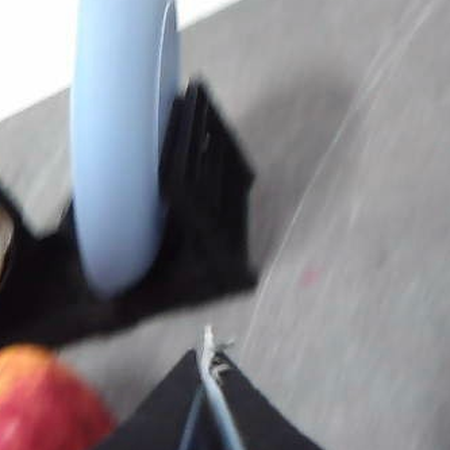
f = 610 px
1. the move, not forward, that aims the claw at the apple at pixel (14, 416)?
Slide 0.075 m left and 0.076 m down.
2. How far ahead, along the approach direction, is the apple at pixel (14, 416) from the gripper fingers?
0.085 m.
